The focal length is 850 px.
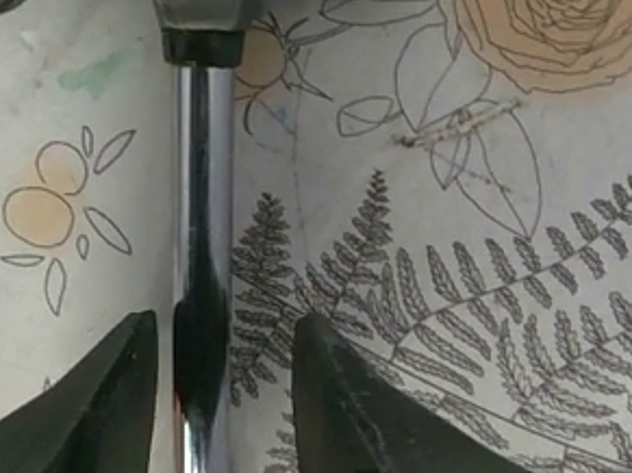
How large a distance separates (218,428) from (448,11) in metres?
0.08

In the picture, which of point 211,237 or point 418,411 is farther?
point 211,237

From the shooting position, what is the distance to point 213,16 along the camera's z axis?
0.412ft

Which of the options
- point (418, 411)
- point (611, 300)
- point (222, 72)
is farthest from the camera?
point (611, 300)

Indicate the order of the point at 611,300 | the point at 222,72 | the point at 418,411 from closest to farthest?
1. the point at 418,411
2. the point at 222,72
3. the point at 611,300

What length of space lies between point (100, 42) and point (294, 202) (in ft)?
0.14

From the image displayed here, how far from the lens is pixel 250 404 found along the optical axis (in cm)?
15.7

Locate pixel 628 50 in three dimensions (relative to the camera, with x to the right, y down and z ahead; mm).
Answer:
(51, -31, 145)

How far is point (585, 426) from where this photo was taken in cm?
16.0

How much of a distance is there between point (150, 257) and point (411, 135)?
0.05 meters

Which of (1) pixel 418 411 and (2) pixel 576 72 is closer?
(1) pixel 418 411

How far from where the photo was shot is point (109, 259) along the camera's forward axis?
14.9cm

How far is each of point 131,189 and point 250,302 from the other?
29 millimetres

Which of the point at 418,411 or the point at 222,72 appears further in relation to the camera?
the point at 222,72

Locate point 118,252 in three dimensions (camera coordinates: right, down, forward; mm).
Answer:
(-35, 3, 149)

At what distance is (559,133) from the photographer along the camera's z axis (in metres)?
0.15

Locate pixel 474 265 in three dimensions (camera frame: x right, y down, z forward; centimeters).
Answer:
(2.7, 0.5, 15.2)

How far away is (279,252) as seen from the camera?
150 millimetres

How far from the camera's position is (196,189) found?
136 millimetres

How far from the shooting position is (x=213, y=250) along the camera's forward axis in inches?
5.46

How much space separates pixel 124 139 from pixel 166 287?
0.03 m

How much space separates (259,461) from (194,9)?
0.08 metres

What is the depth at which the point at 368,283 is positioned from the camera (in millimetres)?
152
